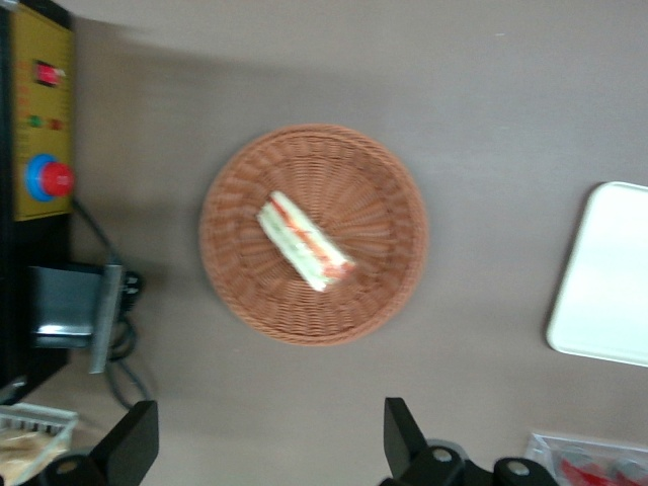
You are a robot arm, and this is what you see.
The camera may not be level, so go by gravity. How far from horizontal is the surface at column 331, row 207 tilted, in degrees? 1 deg
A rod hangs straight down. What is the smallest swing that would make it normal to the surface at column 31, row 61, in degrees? 85 deg
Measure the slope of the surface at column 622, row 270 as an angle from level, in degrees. 0 deg
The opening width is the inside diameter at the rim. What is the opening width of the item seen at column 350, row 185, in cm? 27.2 centimetres
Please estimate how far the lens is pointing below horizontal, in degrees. 82 deg
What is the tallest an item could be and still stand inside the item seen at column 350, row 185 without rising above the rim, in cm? 4.3 centimetres
